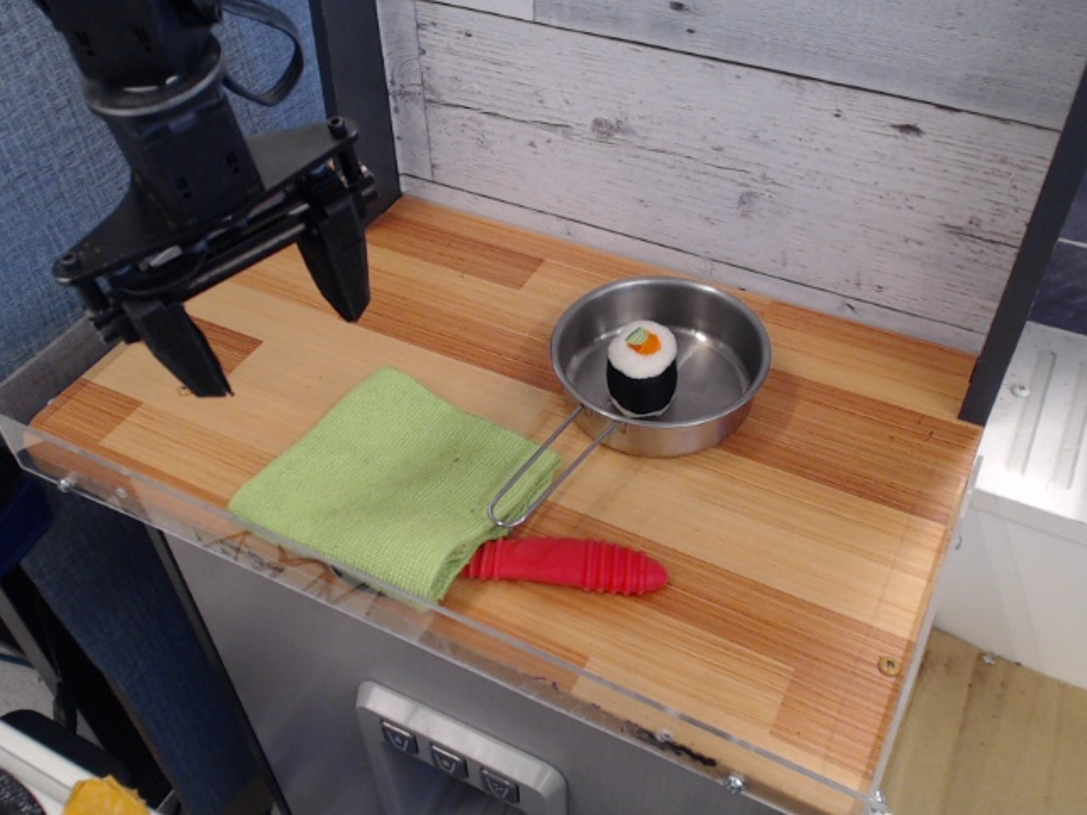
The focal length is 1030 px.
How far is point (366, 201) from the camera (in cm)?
34.9
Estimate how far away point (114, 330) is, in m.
0.32
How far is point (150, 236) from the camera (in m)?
0.31
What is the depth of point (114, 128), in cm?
30.9
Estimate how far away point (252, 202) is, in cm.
31.4
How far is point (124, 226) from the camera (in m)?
0.31
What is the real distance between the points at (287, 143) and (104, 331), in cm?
8.2
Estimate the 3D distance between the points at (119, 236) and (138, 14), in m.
0.07
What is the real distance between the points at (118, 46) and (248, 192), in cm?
5.8
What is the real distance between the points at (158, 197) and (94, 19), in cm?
6.2
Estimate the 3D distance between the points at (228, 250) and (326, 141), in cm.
4.7
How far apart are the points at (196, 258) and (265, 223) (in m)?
0.03
